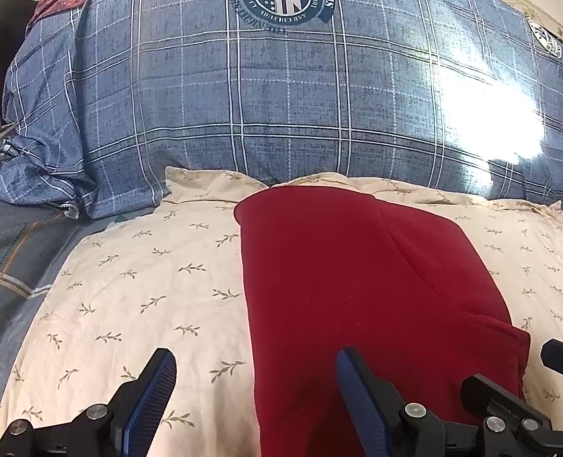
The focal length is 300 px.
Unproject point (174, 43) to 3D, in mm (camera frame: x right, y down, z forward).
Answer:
(-151, -290, 372)

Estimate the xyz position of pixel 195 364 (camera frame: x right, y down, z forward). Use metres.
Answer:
(-0.063, 0.099, 0.199)

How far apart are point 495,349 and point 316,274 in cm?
12.7

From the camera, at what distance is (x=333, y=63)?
392 mm

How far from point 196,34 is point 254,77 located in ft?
0.386

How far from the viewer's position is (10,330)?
223 millimetres

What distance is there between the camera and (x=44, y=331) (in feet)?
0.709

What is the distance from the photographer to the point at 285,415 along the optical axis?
130 millimetres

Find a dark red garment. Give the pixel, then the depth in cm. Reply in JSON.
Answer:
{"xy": [354, 293], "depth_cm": 17.8}

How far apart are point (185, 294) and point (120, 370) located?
0.093 meters

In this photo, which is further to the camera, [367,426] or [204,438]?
[204,438]

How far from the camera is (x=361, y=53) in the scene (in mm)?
385

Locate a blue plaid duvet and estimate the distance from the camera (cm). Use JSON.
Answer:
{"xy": [277, 101], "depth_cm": 40.2}

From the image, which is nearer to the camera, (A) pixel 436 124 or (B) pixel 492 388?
(B) pixel 492 388

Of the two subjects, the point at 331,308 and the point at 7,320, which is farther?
the point at 7,320

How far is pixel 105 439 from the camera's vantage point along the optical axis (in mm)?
52

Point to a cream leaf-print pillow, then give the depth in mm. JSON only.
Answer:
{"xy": [137, 293], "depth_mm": 259}

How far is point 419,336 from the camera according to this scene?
5.99 inches

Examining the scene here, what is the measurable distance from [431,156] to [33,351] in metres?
0.570

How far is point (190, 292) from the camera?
0.855ft
